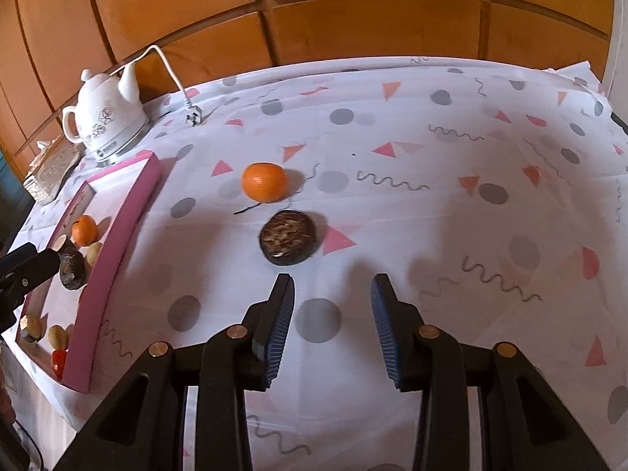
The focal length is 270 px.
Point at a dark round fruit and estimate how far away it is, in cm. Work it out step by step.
Position in the image: (288, 236)
Edges: (262, 250), (314, 224)
Apparent size = sqrt((314 - 262)^2 + (250 - 224)^2) = 58 px
True size: about 4.2 cm
Depth = focal length * true size / apparent size = 270 * 4.2 / 58 = 19.6 cm
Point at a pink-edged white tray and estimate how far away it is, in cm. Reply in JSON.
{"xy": [114, 197], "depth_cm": 29.0}
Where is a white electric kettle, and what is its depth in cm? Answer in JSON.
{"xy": [111, 120], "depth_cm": 34.3}
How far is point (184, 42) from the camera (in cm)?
38.2
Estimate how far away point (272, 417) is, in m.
0.117
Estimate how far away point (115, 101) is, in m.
0.338
